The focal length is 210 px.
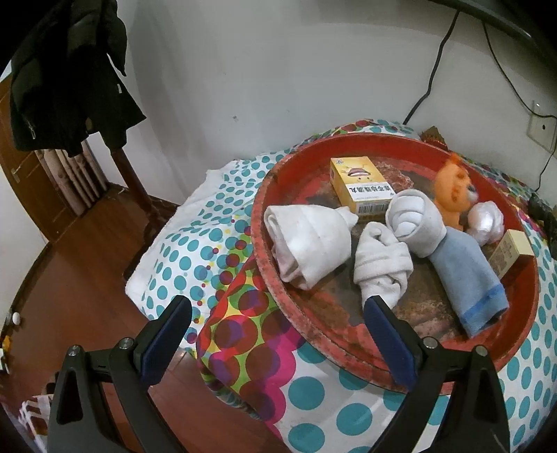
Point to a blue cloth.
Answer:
(467, 272)

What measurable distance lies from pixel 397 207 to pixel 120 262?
144.0 cm

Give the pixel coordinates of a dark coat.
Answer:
(63, 70)

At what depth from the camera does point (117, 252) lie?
1.144 metres

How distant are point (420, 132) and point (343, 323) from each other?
1.361ft

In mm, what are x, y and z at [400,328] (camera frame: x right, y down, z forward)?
(52, 39, 75)

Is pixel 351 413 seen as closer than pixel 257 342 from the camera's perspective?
Yes

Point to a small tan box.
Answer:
(512, 251)

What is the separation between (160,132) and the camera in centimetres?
74.9

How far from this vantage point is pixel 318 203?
9.21 inches

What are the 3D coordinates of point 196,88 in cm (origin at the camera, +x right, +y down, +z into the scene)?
(-24.9, -45.4, 51.0)

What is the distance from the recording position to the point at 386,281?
0.136m

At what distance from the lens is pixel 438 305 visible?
5.40 inches

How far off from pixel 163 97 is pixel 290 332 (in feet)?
2.786

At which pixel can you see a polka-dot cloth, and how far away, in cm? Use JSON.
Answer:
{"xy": [181, 251], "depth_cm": 35.2}

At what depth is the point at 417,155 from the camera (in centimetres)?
26.3

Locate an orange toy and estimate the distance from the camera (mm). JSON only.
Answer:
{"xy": [453, 195], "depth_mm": 147}

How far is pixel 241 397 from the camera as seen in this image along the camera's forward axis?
0.393ft

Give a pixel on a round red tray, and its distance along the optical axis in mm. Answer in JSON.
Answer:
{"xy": [265, 251], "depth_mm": 151}

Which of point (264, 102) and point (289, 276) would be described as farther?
point (264, 102)

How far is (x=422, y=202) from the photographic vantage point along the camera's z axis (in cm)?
14.4

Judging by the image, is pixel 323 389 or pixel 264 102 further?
pixel 264 102

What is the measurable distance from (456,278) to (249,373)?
0.175 m
